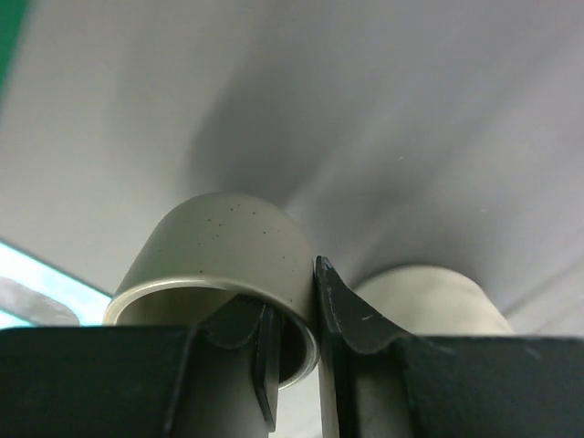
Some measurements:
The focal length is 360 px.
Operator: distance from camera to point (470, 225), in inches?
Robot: 6.5 in
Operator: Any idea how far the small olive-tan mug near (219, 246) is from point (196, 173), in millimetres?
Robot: 69 mm
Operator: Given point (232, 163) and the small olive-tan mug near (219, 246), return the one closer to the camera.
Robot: The small olive-tan mug near (219, 246)
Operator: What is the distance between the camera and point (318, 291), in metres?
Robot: 0.114 m
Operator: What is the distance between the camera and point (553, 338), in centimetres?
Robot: 3.3 cm
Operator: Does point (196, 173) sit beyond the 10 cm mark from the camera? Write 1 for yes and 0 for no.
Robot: 1
